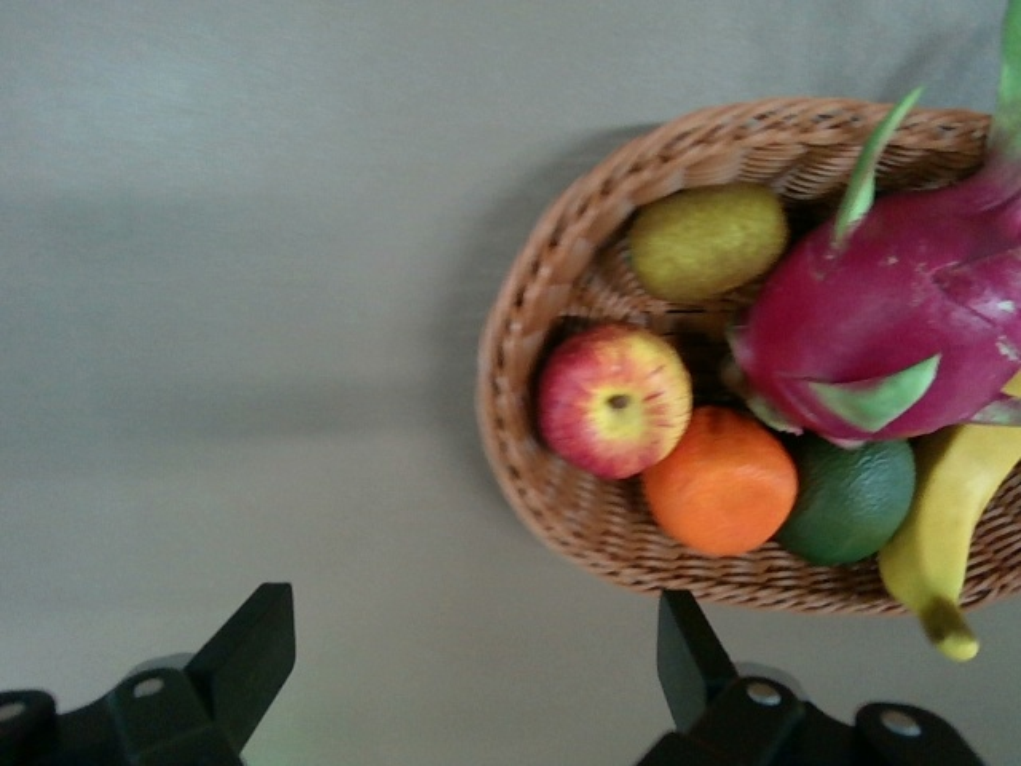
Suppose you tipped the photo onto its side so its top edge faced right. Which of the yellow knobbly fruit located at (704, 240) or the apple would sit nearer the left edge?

The apple

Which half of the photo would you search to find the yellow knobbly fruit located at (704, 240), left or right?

Right

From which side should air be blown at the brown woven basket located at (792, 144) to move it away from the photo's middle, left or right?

Left

